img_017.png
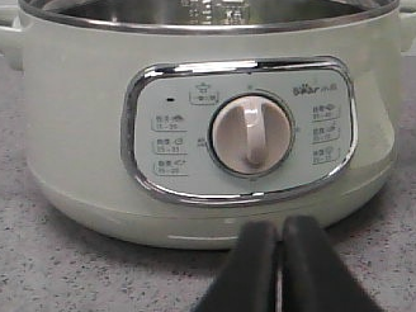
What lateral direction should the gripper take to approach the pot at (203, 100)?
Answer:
Left
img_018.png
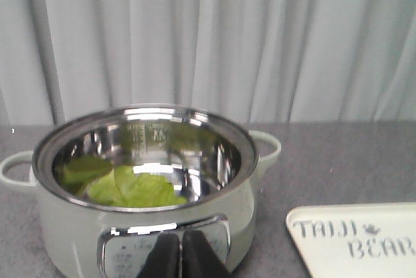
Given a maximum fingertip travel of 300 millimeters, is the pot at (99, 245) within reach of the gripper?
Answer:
Yes
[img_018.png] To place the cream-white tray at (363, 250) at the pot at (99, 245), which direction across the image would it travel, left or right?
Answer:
Left
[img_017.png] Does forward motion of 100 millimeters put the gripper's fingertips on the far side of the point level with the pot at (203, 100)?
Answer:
No
